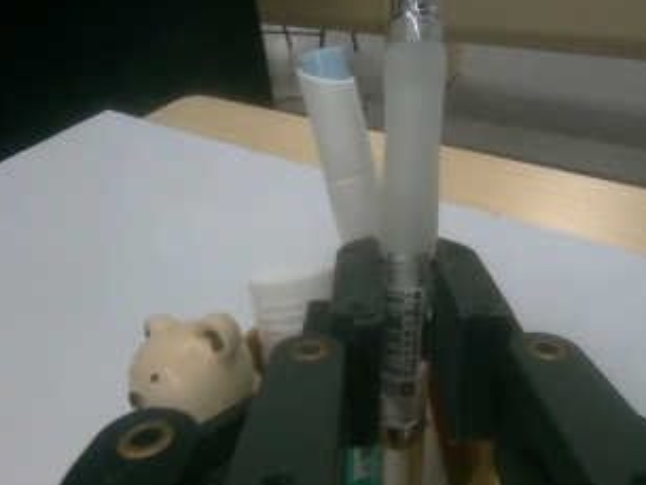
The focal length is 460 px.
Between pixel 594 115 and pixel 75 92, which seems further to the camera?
pixel 594 115

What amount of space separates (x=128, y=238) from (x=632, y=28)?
4.743 feet

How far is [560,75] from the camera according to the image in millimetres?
1965

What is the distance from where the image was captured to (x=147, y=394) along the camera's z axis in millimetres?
86

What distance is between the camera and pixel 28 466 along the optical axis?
0.20 metres

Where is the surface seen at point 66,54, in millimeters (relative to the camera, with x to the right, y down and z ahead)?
(-426, -316, 806)

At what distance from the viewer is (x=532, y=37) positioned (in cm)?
134.1

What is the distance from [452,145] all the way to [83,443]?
1604 mm

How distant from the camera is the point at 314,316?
0.273 feet

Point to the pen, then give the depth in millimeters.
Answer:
[411, 183], 89 millimeters

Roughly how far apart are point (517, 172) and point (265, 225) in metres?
0.19

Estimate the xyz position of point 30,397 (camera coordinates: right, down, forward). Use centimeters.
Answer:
(-13.5, 7.2, 22.3)

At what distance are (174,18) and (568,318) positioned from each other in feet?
3.26

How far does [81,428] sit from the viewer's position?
0.677ft

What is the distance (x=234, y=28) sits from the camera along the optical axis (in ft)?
3.63

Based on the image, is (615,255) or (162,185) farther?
(162,185)

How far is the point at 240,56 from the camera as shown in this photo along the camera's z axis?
1.15m

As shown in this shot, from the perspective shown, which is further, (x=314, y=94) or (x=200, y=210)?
(x=200, y=210)
